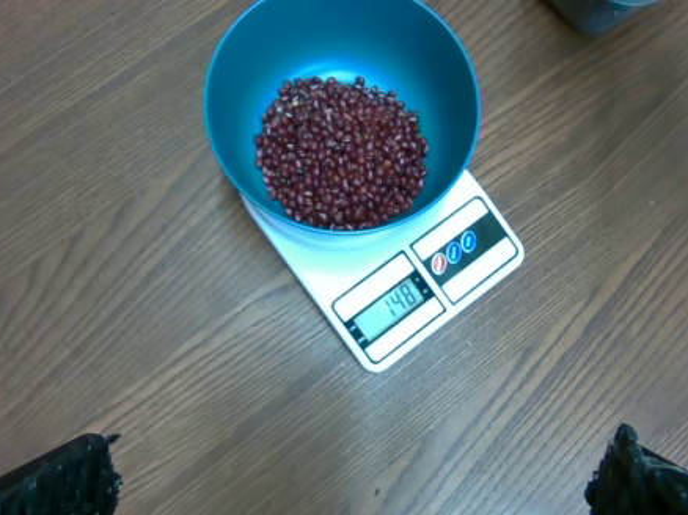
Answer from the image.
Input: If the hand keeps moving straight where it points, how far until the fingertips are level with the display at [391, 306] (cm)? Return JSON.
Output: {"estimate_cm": 25.8}
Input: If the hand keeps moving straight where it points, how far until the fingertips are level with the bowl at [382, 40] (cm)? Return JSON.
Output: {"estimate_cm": 32.4}
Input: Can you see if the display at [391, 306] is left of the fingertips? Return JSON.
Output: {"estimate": false}
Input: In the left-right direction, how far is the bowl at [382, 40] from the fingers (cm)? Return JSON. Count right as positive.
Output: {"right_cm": 1.2}
